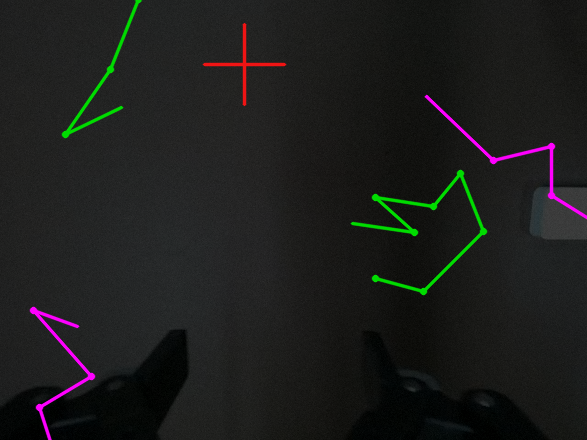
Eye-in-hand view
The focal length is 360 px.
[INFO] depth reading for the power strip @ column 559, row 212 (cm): 58.7
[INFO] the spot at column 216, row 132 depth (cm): 53.4
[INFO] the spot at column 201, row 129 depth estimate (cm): 53.1
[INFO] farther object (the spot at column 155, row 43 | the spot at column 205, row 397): spot at column 205, row 397
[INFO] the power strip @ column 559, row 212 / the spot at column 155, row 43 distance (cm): 69.0
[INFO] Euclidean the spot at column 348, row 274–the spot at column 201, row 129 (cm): 32.5
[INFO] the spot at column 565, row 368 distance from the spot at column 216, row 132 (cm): 76.2
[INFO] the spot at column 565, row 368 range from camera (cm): 66.7
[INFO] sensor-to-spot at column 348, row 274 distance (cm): 59.0
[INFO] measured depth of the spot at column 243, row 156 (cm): 54.4
